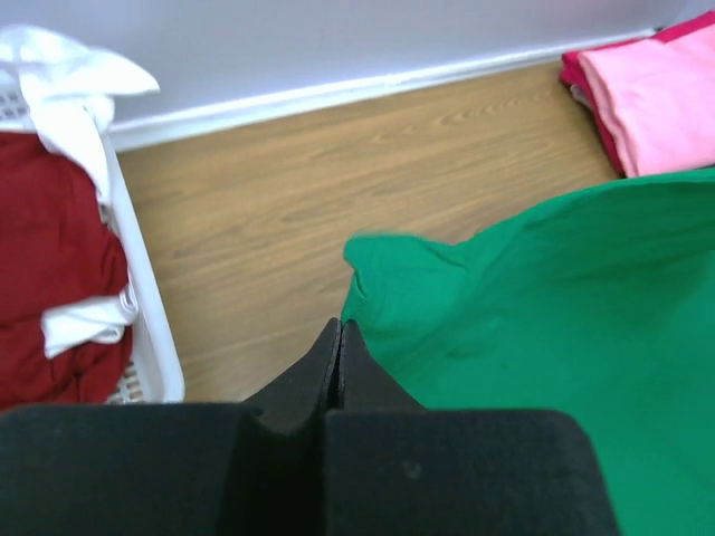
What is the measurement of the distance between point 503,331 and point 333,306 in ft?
0.587

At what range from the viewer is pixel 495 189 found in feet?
1.823

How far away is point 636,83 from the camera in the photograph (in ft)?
1.899

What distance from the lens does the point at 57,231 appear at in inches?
13.14

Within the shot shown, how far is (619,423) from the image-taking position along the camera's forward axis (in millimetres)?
454

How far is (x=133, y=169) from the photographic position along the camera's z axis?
18.86 inches

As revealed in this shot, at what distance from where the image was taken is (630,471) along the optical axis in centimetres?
43.8

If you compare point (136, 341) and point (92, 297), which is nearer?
point (92, 297)

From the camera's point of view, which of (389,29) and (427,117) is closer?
(389,29)

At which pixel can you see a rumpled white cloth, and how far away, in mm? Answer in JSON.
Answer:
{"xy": [67, 67], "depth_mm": 368}

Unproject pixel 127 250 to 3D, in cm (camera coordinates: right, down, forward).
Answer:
(-17.8, -1.7, 33.3)

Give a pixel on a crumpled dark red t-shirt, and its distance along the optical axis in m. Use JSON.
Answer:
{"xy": [50, 257], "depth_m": 0.330}

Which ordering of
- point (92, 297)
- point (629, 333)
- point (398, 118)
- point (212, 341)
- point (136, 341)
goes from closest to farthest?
point (92, 297)
point (136, 341)
point (212, 341)
point (629, 333)
point (398, 118)

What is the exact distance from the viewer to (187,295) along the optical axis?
17.09 inches

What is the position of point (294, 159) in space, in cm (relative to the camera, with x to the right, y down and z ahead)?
(-7.9, -13.6, 52.1)

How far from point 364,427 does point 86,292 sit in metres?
0.381

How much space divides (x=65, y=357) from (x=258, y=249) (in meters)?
0.198

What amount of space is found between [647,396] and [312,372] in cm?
50.6

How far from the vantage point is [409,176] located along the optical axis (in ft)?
1.772
